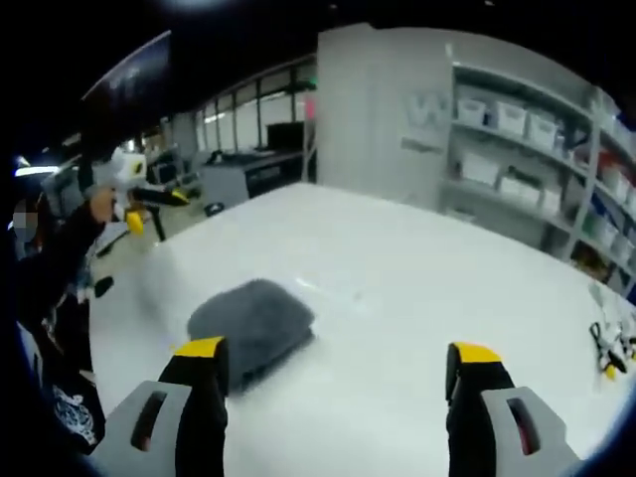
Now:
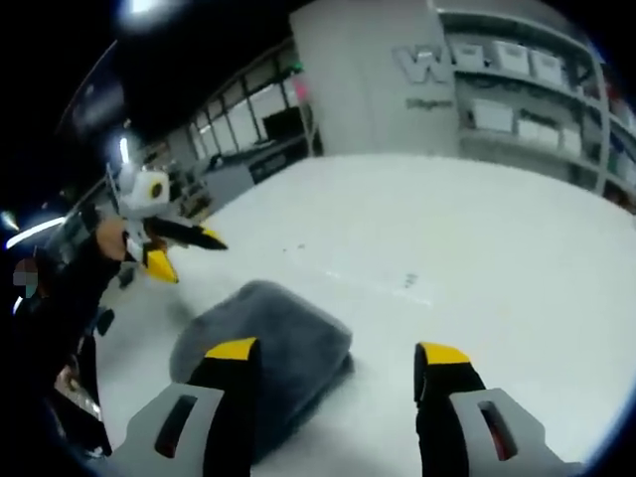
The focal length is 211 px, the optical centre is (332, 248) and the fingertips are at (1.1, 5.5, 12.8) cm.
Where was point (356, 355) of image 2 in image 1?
[315, 331]
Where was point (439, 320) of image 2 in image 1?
[371, 325]
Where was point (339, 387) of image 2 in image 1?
[305, 346]
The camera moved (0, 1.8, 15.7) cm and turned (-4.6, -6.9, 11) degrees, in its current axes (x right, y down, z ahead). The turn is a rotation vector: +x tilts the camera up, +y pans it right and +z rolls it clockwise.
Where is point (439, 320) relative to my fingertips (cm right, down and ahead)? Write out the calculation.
Same point in image 1: (371, 325)
Lens distortion: too large to triangulate
Estimated depth ≈ 20.3 cm
Right of the camera ≈ 11.9 cm
Down from the camera ≈ 8.0 cm
From the fingertips = (right, down, depth) - fingertips = (11.9, 8.0, 20.3) - (1.1, 5.5, 12.8) = (10.8, 2.5, 7.5) cm
Between the fingers? no
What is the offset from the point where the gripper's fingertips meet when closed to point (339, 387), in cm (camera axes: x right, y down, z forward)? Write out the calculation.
Same point in image 1: (305, 346)
Lens distortion: too large to triangulate
Estimated depth ≈ 17.4 cm
Right of the camera ≈ 0.6 cm
Down from the camera ≈ 13.5 cm
From the fingertips = (right, down, depth) - fingertips = (0.6, 13.5, 17.4) - (1.1, 5.5, 12.8) = (-0.5, 8.0, 4.6) cm
Between the fingers? no
